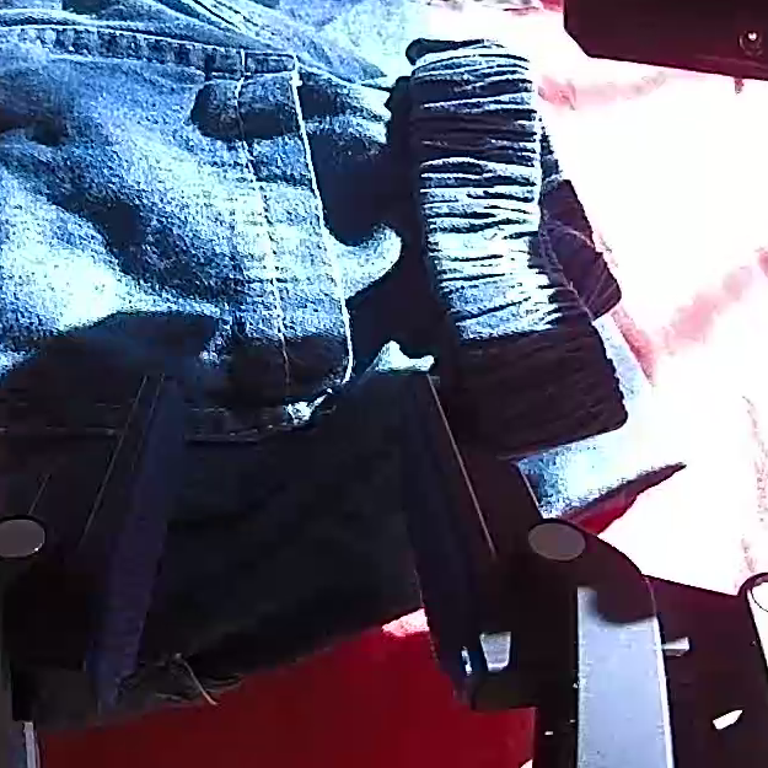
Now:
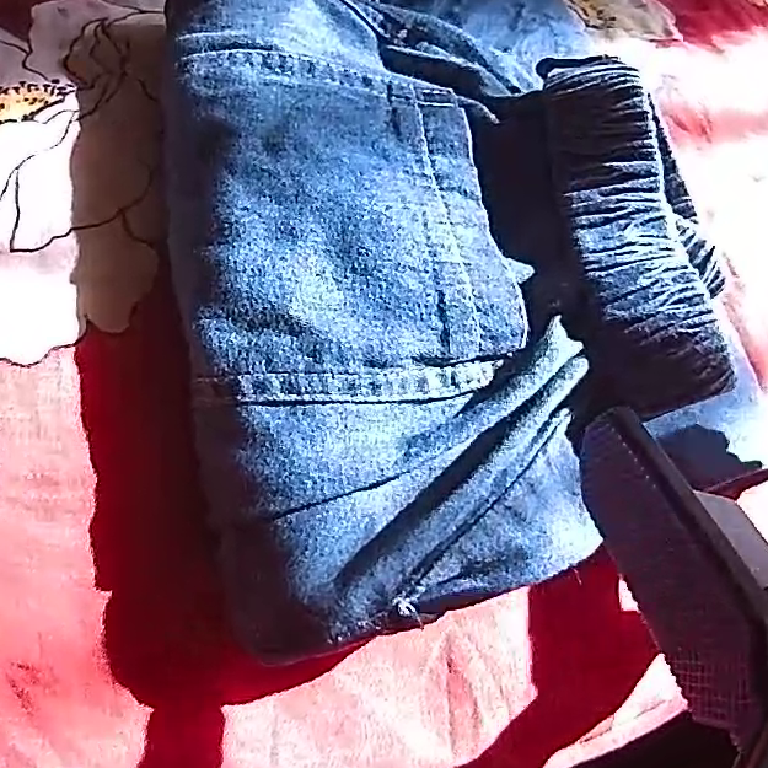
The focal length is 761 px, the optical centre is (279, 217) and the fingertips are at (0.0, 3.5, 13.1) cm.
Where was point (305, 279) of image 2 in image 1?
[81, 292]
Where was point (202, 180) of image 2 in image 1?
out of view
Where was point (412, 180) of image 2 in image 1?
[221, 171]
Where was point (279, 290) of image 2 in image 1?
[50, 303]
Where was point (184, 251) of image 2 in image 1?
out of view
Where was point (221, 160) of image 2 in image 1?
out of view
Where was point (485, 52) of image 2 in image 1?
[307, 25]
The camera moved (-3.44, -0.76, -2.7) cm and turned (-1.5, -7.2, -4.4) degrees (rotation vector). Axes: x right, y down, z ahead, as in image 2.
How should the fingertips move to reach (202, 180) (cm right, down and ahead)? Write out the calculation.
Match in image 1: out of view, so can't triangulate
Depth ~ 19.5 cm
Right of the camera = (x - centre x) * depth / focal length = (202 - 279) * 19.5 / 761 = -2.0 cm
Down from the camera = (y - centre y) * depth / focal length = (180 - 217) * 19.5 / 761 = -0.9 cm
From the fingertips = (right, down, depth) - fingertips = (-2.0, -0.9, 19.5) - (0.0, 3.5, 13.1) = (-2.0, -4.4, 6.4) cm
Between the fingers? no
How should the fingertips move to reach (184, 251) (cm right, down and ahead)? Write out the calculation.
Match in image 1: out of view, so can't triangulate
Depth ~ 18.9 cm
Right of the camera = (x - centre x) * depth / focal length = (184 - 279) * 18.9 / 761 = -2.4 cm
Down from the camera = (y - centre y) * depth / focal length = (251 - 217) * 18.9 / 761 = 0.8 cm
From the fingertips = (right, down, depth) - fingertips = (-2.4, 0.8, 18.9) - (0.0, 3.5, 13.1) = (-2.4, -2.7, 5.8) cm
Between the fingers? no
